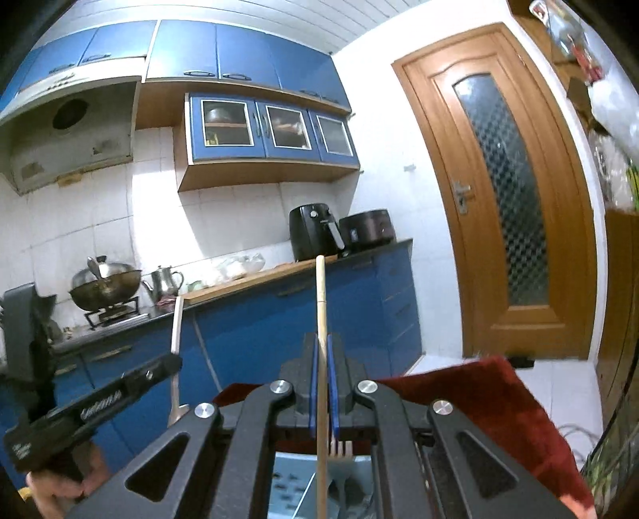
Tell me the distance from the camera to the spot at pixel (298,363). [millimetres] Tell me briefly.
Answer:
I'd estimate 96 mm.
Compute the depth of the spot at pixel (270,263) in camera coordinates. [millimetres] Tell me briefly.
Answer:
Depth: 1369 mm.
Is the spot at pixel (187,259) set back farther from the camera than the spot at pixel (320,120)? Answer yes or no.
Answer:
no
